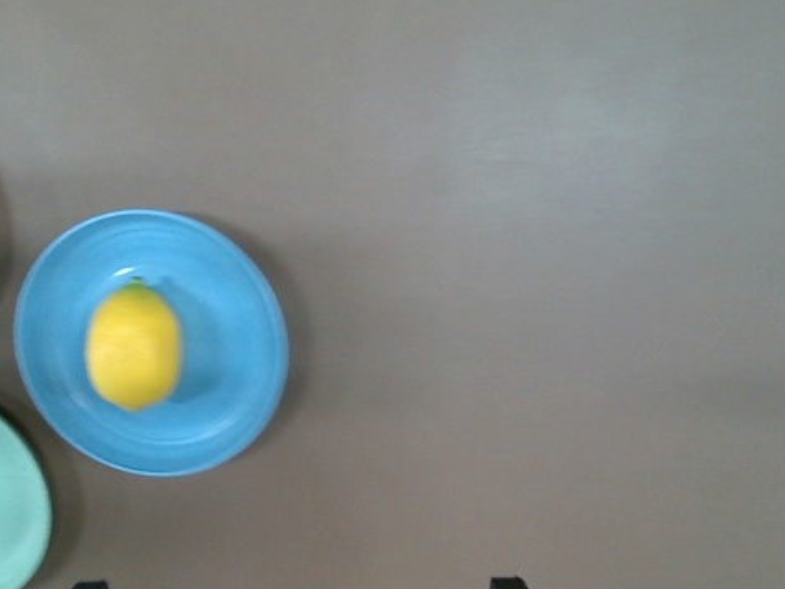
1. If a pan meant to centre the lemon went the right way but far too far, which edge of the view would the lemon drift toward, right or left?
right
2. To keep the lemon in the shot while discarding one half, right or left, which half goes?
right
